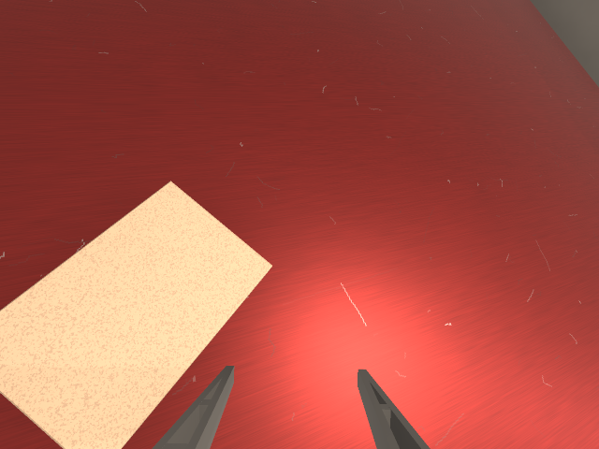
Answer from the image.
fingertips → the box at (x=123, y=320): 0.088 metres
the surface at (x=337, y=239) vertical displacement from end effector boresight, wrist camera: Up 0.066 metres
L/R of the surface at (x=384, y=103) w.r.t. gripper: Right
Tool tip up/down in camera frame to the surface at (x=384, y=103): Up
